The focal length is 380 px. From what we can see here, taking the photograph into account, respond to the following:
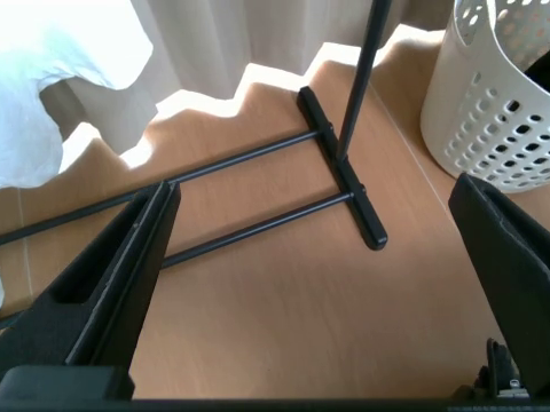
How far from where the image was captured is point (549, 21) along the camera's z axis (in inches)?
29.12

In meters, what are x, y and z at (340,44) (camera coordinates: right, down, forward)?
(0.167, -0.409, 0.935)

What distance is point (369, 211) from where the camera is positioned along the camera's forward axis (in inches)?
29.45

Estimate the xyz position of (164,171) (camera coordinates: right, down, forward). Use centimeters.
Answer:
(-24.2, -7.8, 83.6)

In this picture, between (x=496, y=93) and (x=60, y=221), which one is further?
(x=60, y=221)

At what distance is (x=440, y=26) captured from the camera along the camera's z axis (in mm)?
944

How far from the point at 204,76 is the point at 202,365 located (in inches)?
22.57

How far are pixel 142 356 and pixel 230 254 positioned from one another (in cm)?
24.4

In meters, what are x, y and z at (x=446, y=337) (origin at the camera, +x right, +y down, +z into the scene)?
(0.314, 0.240, 0.675)

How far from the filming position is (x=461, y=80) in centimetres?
60.4

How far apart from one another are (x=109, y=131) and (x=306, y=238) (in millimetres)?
440

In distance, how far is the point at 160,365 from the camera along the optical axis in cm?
68.8

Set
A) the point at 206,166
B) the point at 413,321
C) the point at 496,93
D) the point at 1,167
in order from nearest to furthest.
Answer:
the point at 1,167, the point at 496,93, the point at 413,321, the point at 206,166

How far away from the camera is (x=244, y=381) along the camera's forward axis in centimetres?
66.5

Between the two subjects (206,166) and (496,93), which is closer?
(496,93)

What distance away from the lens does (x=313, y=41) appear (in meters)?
0.847

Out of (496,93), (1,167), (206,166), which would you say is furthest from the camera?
(206,166)

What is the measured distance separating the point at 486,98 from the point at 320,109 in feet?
1.205

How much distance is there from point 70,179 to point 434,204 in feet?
2.594

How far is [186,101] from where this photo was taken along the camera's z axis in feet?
2.912

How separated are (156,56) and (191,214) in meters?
0.319

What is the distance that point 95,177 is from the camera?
32.91 inches
